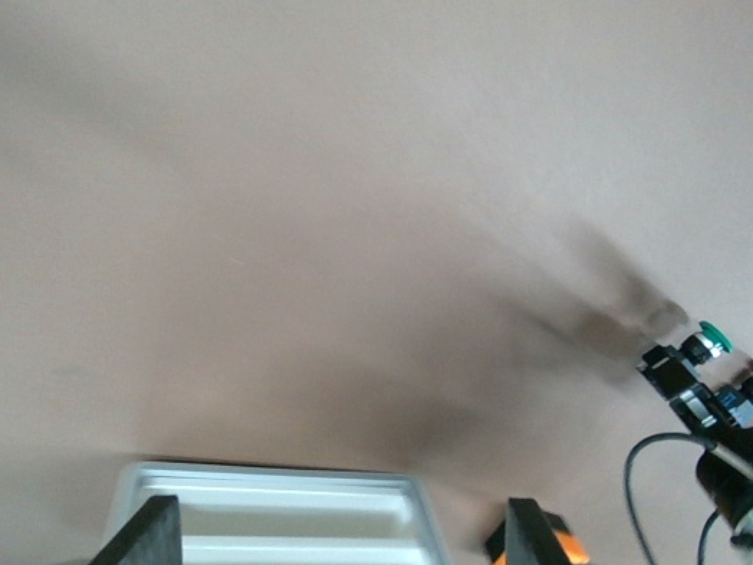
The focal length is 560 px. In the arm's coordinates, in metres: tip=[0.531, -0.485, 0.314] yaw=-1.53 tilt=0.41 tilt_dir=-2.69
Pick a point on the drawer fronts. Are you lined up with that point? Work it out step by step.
Drawer fronts: at (288, 557)
Spot straight below the gripper: (295, 221)
Gap right in the image ≈ -0.033 m
Gap up in the image ≈ -0.274 m
Image right, in the arm's axes = (cos(yaw), sin(yaw)) = (cos(-1.53), sin(-1.53)) = (0.041, -0.999)
Image up, in the arm's axes = (-sin(yaw), cos(yaw)) = (0.999, 0.041)
Move = gap right × image right + gap up × image up = -0.033 × (0.041, -0.999) + (-0.274) × (0.999, 0.041) = (-0.275, 0.022) m
Target = tip + move = (0.531, -0.485) + (-0.275, 0.022) = (0.256, -0.463) m
Distance to move = √((-0.275)² + 0.022²) = 0.276 m
Lined up (within 0.02 m)? 0.276 ≥ 0.02, so no
